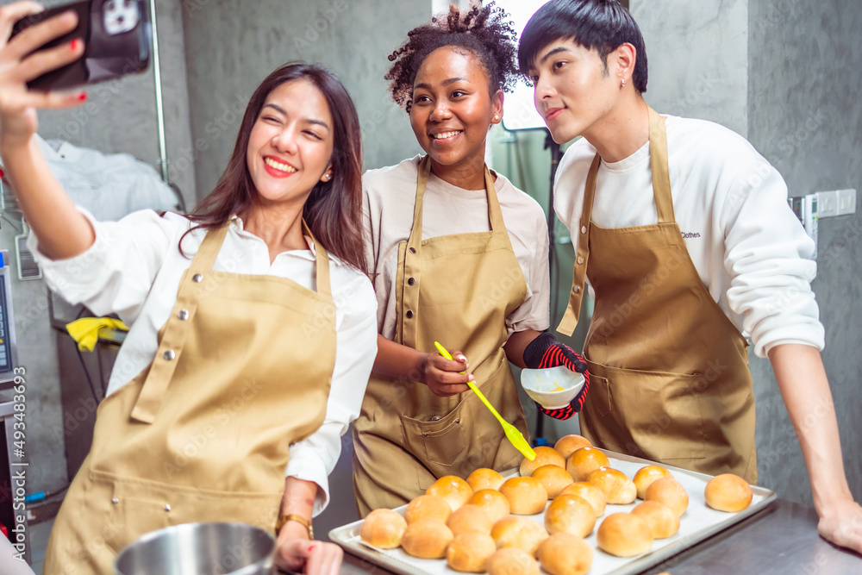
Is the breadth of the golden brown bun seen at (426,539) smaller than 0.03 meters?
No
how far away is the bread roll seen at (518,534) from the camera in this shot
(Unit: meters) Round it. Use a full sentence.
From where the picture was taken, the bread roll seen at (518,534) is about 1.3 meters away.
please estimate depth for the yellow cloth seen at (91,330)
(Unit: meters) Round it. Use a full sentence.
In this image, the depth of the yellow cloth seen at (91,330) is roughly 2.8 meters.
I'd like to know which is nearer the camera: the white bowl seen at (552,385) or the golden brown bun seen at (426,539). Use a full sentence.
Checking the white bowl seen at (552,385) against the golden brown bun seen at (426,539), the one with less depth is the golden brown bun.
